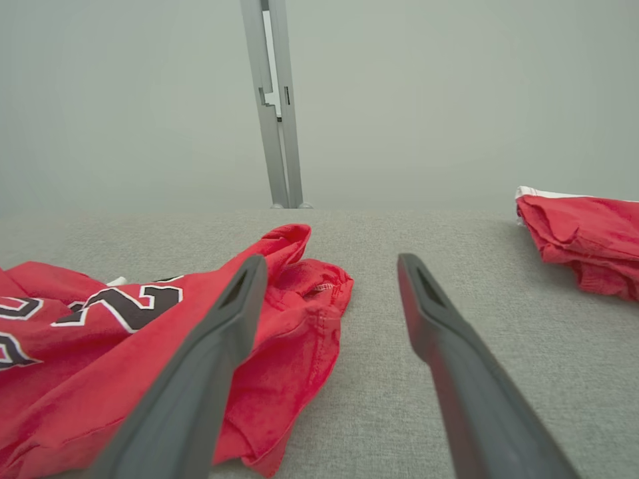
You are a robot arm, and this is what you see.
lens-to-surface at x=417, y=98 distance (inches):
25.7
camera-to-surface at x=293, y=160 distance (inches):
29.8
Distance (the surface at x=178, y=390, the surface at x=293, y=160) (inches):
28.6
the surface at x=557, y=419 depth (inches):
7.8
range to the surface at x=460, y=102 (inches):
25.4
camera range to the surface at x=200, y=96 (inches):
27.9
